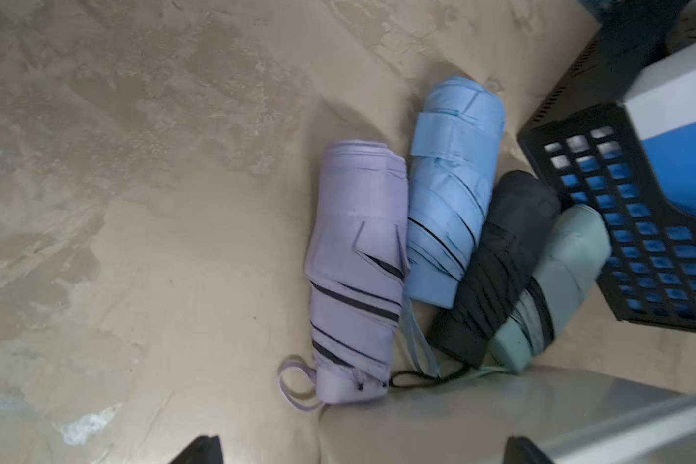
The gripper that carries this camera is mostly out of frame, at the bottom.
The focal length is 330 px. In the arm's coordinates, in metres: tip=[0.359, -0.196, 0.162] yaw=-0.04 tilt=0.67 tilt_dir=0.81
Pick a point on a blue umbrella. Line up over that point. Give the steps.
Blue umbrella: pixel (455, 193)
Where the gripper would land: (267, 350)
Error right in the picture ≈ 0.120 m
Error up in the picture ≈ 0.100 m
Picture right, in the arm's axes = (cos(yaw), sin(yaw)) = (cos(-0.04), sin(-0.04)) = (0.999, -0.040)
Picture up, in the arm's axes = (-sin(yaw), cos(yaw)) = (0.040, 0.999)
Move = error right × picture right + error up × picture up = 0.120 × (0.999, -0.040) + 0.100 × (0.040, 0.999) = (0.124, 0.095) m
New position = tip + move = (0.359, -0.196) + (0.124, 0.095) = (0.483, -0.101) m
Length of the move = √(0.124² + 0.095²) = 0.156 m
Lined up to begin with (within 0.02 m)? 0.156 ≥ 0.02, so no
